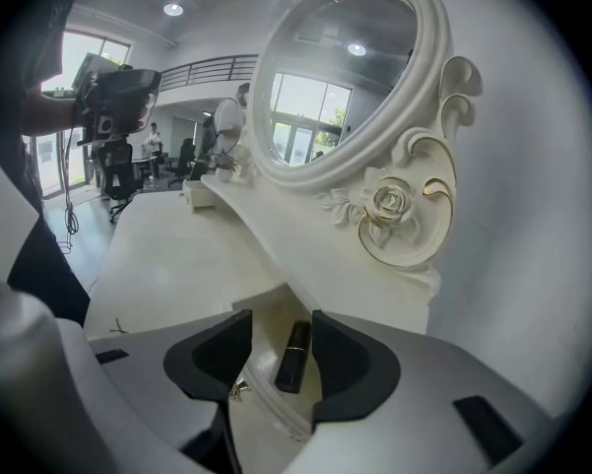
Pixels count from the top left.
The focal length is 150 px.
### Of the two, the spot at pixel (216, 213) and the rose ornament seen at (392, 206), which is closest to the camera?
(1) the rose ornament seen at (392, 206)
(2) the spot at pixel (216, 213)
(1) the rose ornament seen at (392, 206)

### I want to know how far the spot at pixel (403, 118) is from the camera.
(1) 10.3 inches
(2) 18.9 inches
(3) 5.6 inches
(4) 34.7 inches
(3) 5.6 inches

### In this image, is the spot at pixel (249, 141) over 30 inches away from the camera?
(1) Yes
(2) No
(2) No

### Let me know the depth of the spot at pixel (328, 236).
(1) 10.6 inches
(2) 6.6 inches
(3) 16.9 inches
(1) 10.6 inches

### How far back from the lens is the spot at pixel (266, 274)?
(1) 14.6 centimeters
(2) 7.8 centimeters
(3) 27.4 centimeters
(3) 27.4 centimeters

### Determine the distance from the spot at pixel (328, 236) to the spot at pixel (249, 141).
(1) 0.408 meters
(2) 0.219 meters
(1) 0.408 meters

